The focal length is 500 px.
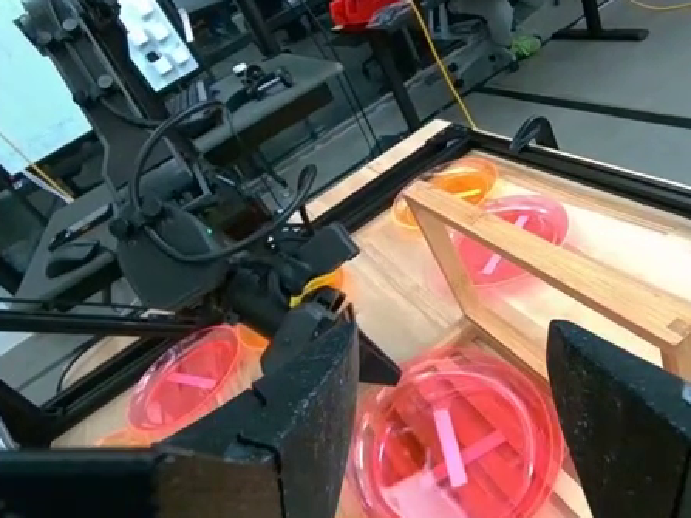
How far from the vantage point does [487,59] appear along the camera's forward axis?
3.419m

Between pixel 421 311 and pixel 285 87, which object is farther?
pixel 285 87

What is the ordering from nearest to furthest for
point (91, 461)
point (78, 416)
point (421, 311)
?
point (91, 461) < point (421, 311) < point (78, 416)

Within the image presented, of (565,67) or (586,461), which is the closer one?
(586,461)

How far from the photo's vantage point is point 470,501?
1.171ft

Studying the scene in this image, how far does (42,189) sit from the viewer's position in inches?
130.15

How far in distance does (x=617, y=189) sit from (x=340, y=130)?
11.107 ft

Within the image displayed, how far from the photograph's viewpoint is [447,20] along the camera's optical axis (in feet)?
11.169

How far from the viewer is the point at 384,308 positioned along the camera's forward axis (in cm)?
58.9

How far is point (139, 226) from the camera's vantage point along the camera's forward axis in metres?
0.348

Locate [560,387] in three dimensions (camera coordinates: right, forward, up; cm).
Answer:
(4.1, 9.1, -2.5)

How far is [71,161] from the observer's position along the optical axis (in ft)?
10.541

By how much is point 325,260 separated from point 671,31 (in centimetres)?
324.0

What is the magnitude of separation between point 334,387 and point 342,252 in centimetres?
33.8

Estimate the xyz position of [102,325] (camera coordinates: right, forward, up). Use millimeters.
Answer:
(-316, 703, -88)

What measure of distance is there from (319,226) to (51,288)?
0.562 m

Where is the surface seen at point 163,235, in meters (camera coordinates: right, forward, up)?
(-0.119, 0.349, 0.015)

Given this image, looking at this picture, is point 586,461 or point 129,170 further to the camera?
point 129,170

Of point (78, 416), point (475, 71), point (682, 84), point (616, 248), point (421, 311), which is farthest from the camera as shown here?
point (475, 71)

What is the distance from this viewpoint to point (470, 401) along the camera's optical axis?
42.5 centimetres

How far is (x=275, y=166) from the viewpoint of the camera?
3771 millimetres

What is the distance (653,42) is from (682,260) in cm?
298.6

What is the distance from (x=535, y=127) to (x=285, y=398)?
0.699 metres
